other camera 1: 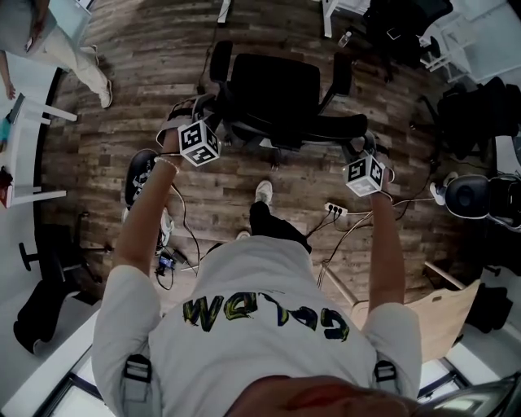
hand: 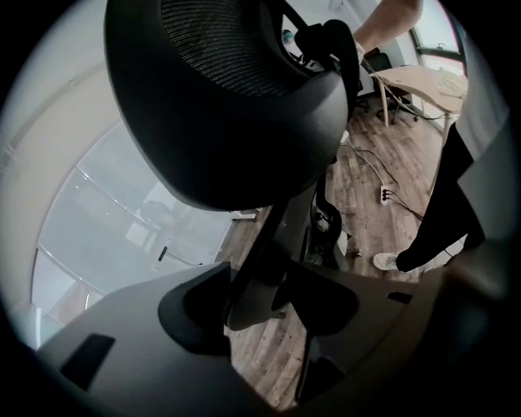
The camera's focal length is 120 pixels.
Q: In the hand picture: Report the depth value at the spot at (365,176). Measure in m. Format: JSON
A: {"value_m": 1.109}
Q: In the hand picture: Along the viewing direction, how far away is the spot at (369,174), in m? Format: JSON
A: {"value_m": 1.089}
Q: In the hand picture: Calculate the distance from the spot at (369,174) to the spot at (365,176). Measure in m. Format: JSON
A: {"value_m": 0.044}
